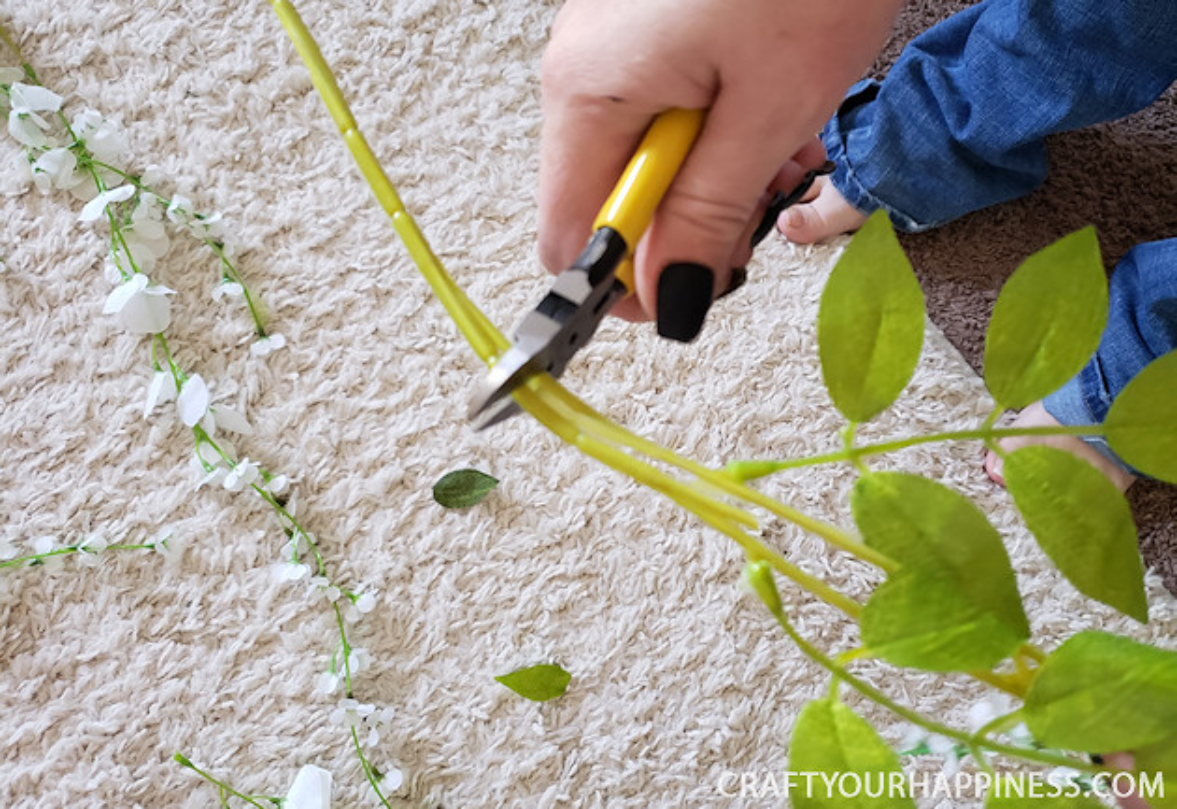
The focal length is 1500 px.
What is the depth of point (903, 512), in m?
0.36
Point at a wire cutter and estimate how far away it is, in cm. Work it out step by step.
Position in the image: (604, 266)
Edge pixels: (473, 419), (705, 113)
Size in pixels = √((705 − 473)² + (419 − 113)²) = 384 px
Real size ≈ 11.3 cm
Depth = focal length × real size / size in pixels = 1500 × 11.3 / 384 = 44.1 cm
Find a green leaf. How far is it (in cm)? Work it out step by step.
Position in the image: (869, 322)
Edge pixels: (862, 421), (880, 212)
Size in pixels = √((880 − 862)² + (421 − 212)²) = 210 px
Real size ≈ 5.1 cm
Depth = focal length × real size / size in pixels = 1500 × 5.1 / 210 = 36.4 cm
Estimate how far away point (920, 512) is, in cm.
35.8
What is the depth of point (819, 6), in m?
0.45
